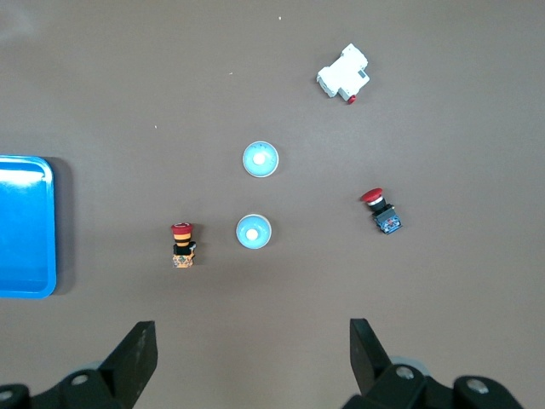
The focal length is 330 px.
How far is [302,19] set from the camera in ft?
1.869

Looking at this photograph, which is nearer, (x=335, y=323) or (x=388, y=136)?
(x=388, y=136)

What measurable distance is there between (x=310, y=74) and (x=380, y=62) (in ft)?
0.404

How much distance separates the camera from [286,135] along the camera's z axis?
0.592 metres

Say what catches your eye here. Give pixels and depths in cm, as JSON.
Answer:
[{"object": "empty blue tray", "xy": [25, 227], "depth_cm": 62.6}]

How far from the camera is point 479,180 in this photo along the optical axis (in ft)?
1.922

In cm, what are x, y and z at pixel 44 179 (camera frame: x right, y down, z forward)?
(-43.2, -5.0, 61.4)

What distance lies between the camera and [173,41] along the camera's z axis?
58.2 centimetres

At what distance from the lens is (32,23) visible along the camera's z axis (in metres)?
0.589

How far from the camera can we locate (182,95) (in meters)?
0.592

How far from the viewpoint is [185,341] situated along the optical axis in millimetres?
639

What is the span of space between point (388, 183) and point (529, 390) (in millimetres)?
479

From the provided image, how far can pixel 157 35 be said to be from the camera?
582 mm

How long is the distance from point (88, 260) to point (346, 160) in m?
0.522

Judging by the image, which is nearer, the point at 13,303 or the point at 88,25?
the point at 88,25

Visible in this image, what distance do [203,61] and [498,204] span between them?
1.928 feet

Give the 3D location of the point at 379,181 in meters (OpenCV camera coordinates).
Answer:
(0.189, -0.043, 0.594)
